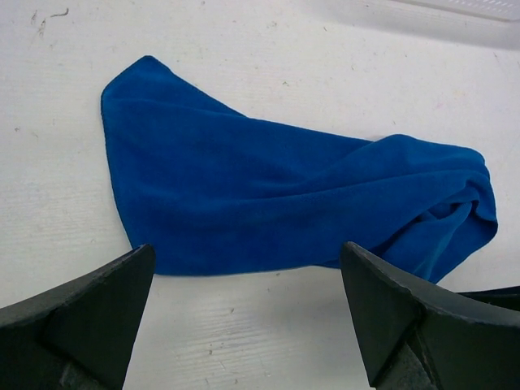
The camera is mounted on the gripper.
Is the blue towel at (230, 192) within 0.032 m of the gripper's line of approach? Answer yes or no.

no

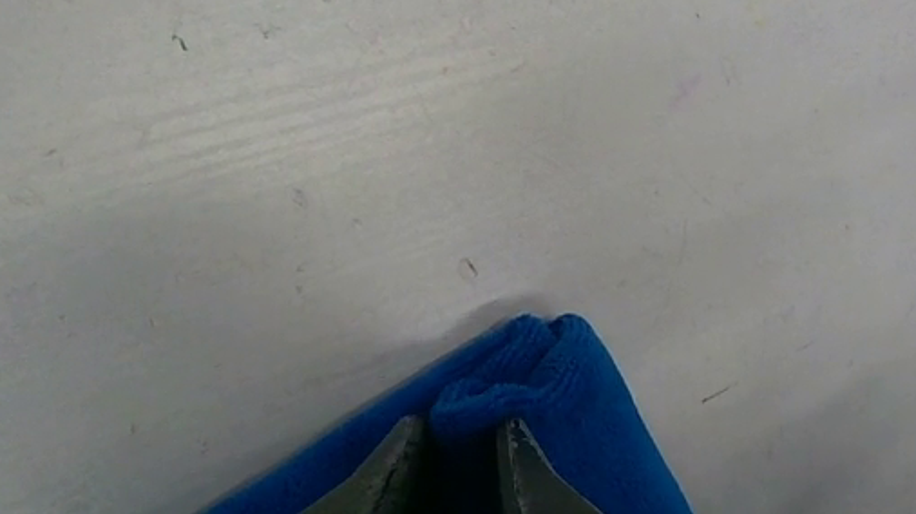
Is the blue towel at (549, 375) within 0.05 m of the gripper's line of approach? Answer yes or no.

yes

